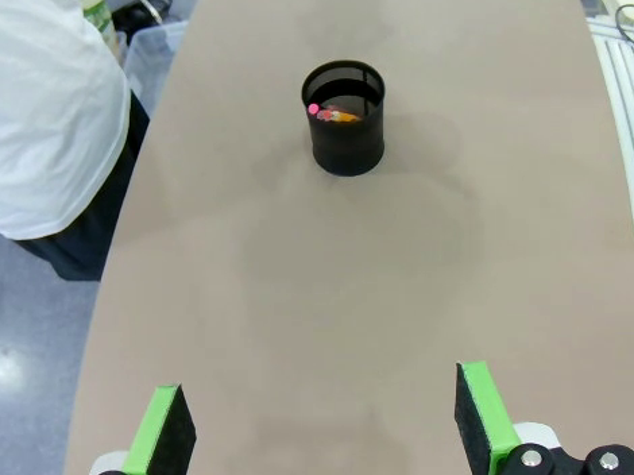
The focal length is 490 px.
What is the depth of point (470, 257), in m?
0.491
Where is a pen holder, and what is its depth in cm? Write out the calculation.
Location: (344, 91)
Edges: (343, 61), (343, 176)
Size in pixels = 176 - 61 = 115 px
Physical size ≈ 12.5 cm
Distance from the camera = focal length × physical size / size in pixels = 490 × 12.5 / 115 = 53.3 cm
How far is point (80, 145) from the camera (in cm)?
62.9
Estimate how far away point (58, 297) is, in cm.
157.3
